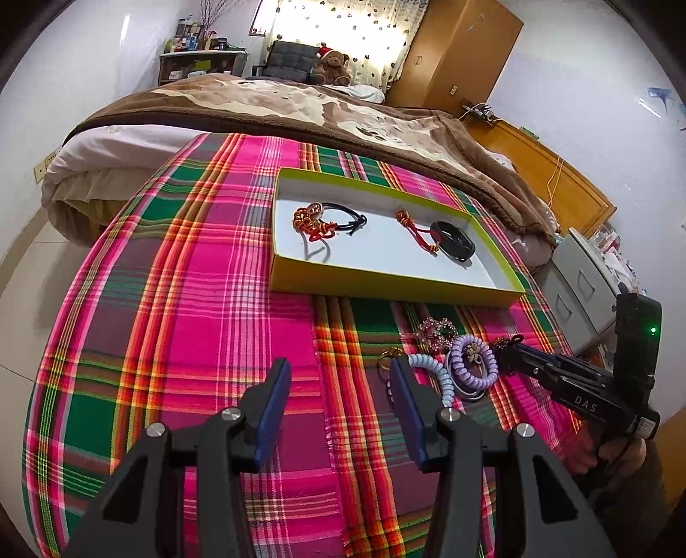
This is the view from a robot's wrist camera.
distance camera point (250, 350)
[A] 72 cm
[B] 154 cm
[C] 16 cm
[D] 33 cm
C

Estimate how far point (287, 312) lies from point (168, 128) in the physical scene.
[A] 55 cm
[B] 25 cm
A

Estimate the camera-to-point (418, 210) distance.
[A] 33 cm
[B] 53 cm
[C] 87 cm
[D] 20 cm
A

